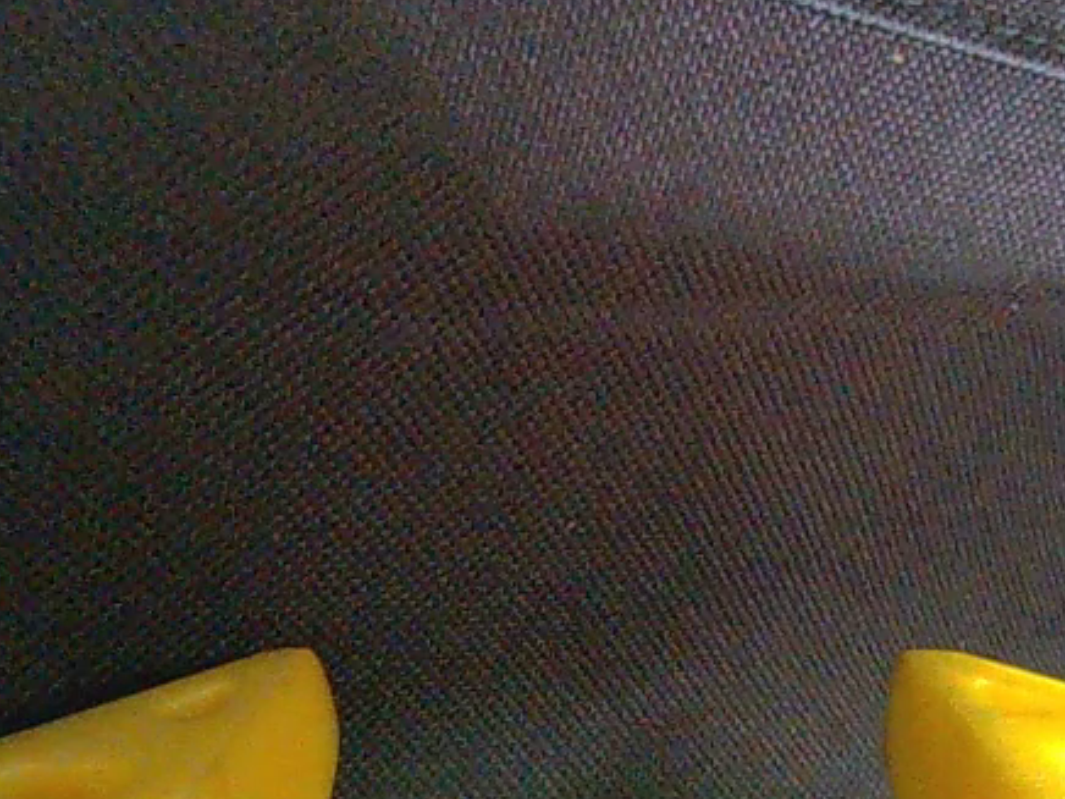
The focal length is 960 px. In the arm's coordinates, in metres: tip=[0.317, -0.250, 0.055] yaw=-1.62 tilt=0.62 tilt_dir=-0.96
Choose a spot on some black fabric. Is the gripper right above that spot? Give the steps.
Black fabric: at (604, 328)
Where the gripper would land: (560, 668)
Gap right in the image ≈ 0.004 m
Gap up in the image ≈ 0.035 m
Image right, in the arm's axes = (cos(yaw), sin(yaw)) = (cos(-1.62), sin(-1.62)) = (-0.049, -0.999)
Image up, in the arm's axes = (-sin(yaw), cos(yaw)) = (0.999, -0.049)
Move = gap right × image right + gap up × image up = 0.004 × (-0.049, -0.999) + 0.035 × (0.999, -0.049) = (0.035, -0.006) m
Goal = tip + move = (0.317, -0.250) + (0.035, -0.006) = (0.352, -0.256) m
Length of the move = √(0.035² + (-0.006)²) = 0.036 m
Lined up (within 0.02 m)? 0.036 ≥ 0.02, so no
